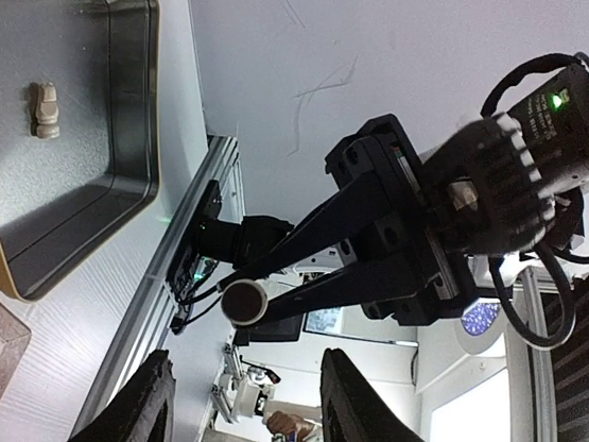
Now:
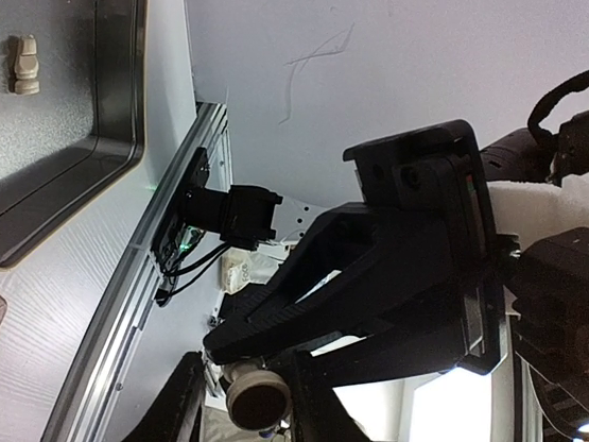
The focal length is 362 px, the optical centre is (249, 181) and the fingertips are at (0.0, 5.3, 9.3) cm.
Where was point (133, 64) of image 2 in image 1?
[146, 105]
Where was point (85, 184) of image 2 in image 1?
[104, 220]
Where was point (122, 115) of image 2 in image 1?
[137, 154]
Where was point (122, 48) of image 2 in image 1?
[136, 91]
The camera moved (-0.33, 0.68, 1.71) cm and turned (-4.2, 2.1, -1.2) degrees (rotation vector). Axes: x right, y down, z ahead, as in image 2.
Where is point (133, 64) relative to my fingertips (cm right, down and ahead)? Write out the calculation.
In image 1: (146, 105)
Lens distortion: too large to triangulate
Depth ≈ 27.2 cm
Right of the camera ≈ -9.4 cm
Down from the camera ≈ -9.4 cm
Offset = (right, down, depth) − fingertips = (-9.4, -9.4, 27.2) − (0.0, 5.3, 9.3) = (-9.4, -14.7, 17.9) cm
Between the fingers? no
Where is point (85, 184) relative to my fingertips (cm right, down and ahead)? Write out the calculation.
In image 1: (104, 220)
Lens distortion: too large to triangulate
Depth ≈ 25.3 cm
Right of the camera ≈ -12.4 cm
Down from the camera ≈ 0.2 cm
Offset = (right, down, depth) − fingertips = (-12.4, 0.2, 25.3) − (0.0, 5.3, 9.3) = (-12.4, -5.1, 16.0) cm
Between the fingers? no
